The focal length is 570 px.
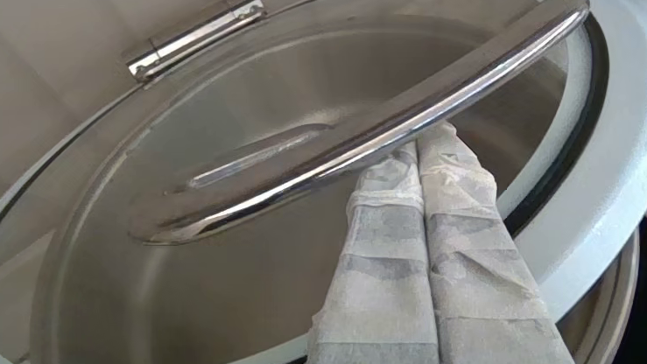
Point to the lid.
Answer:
(595, 143)

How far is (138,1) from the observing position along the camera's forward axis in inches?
17.91

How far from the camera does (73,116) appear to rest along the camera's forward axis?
1.570 ft

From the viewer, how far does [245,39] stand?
0.42m

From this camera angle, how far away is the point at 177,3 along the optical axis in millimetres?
468

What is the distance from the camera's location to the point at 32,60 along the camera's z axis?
1.456ft

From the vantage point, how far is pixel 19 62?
1.444ft

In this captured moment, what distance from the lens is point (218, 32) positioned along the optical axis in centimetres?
44.7
